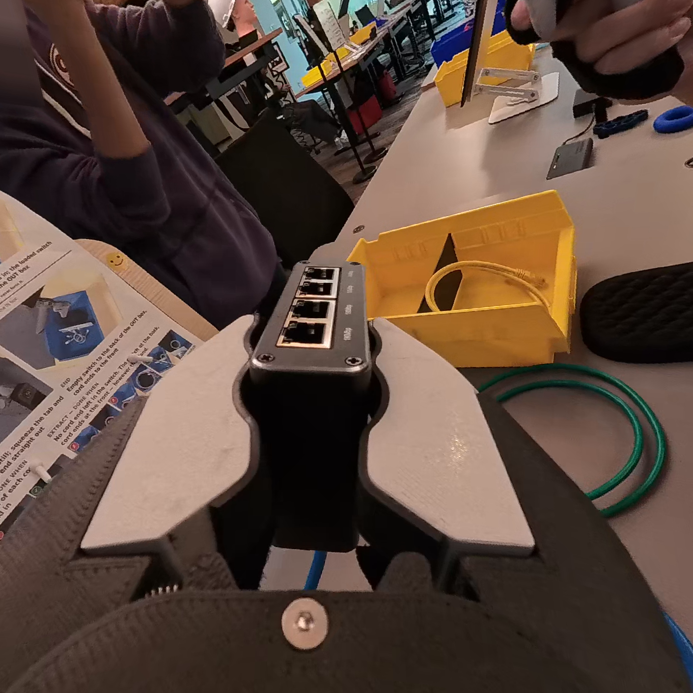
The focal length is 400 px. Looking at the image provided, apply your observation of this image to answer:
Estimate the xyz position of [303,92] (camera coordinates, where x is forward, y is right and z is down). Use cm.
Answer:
(409.6, -46.6, -262.6)

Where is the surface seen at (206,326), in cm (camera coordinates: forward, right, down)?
(50.2, -18.5, -2.5)

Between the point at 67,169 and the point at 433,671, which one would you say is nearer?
the point at 433,671

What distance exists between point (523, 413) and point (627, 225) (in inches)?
12.79

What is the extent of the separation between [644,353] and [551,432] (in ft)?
0.380

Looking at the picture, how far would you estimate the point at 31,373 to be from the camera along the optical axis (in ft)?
1.188

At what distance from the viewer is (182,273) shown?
0.625 metres

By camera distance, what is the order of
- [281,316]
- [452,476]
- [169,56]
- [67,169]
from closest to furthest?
1. [452,476]
2. [281,316]
3. [67,169]
4. [169,56]

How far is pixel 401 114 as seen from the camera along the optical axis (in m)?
4.415

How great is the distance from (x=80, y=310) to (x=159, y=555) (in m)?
0.441

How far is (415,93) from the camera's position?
15.726 ft

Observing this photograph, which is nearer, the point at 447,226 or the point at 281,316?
the point at 281,316

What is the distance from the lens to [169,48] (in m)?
0.604

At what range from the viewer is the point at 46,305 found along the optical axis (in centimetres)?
38.9

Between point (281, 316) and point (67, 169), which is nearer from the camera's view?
point (281, 316)

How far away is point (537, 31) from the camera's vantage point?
0.237 metres

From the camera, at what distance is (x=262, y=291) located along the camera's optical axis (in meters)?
0.709

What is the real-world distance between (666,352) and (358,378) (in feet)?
1.378

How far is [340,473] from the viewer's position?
101 mm

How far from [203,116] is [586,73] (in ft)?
13.032

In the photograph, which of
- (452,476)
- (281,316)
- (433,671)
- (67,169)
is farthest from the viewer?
(67,169)

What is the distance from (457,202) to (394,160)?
515mm

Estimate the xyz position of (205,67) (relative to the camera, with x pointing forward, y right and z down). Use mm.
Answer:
(644, -238, -463)
